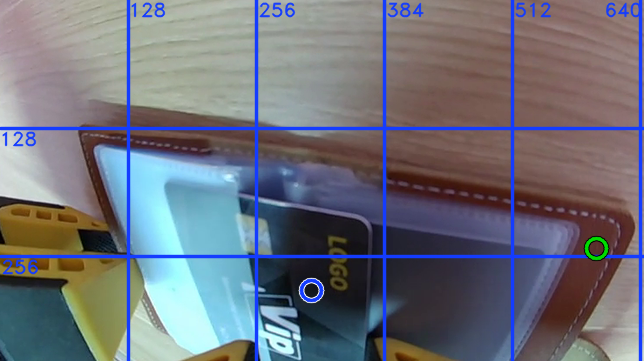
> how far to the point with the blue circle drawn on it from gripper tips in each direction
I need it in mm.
Left: 1 millimetre / up: 19 millimetres / forward: 7 millimetres.
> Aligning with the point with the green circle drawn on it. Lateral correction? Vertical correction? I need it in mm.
Right: 61 millimetres / up: 43 millimetres.
